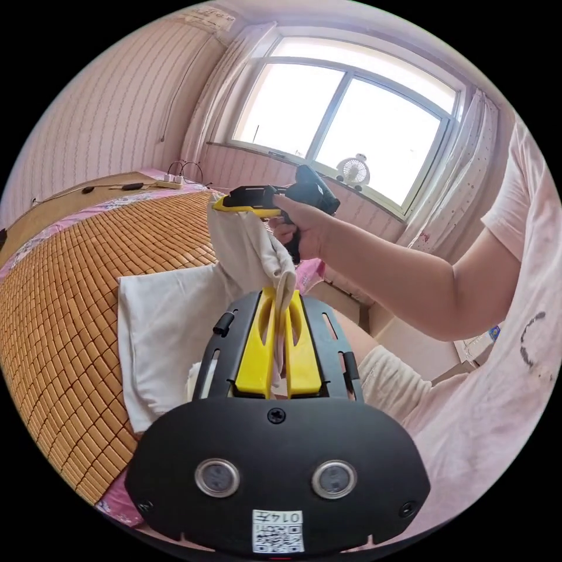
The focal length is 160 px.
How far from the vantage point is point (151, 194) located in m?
0.673

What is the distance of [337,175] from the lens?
1088 mm

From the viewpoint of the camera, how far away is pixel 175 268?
0.373 metres

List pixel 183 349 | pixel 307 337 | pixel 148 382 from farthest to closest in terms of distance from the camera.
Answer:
1. pixel 183 349
2. pixel 148 382
3. pixel 307 337

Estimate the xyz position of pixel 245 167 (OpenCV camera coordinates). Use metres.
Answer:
(-0.354, -1.136, 1.316)

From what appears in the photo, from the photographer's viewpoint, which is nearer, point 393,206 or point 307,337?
point 307,337

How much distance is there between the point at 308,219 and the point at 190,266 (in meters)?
0.343

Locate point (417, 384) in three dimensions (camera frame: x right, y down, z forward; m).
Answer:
(0.202, 0.146, 0.170)

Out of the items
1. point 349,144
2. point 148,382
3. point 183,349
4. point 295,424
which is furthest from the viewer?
point 349,144

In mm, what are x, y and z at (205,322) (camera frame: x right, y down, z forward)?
(-149, 69, 296)

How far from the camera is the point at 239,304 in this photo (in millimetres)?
99

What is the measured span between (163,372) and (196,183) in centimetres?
129.6

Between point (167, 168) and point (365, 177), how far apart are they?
202.1cm

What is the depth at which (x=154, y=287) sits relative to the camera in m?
0.303

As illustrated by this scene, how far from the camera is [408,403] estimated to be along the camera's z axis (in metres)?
0.151

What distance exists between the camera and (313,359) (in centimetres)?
7.1

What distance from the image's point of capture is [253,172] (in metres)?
1.314

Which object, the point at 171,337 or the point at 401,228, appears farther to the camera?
the point at 401,228

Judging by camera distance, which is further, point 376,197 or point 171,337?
point 376,197

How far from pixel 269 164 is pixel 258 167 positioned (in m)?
0.113

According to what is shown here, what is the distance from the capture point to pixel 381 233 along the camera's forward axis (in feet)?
3.865

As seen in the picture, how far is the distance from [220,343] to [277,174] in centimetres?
154.7

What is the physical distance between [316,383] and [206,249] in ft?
1.682
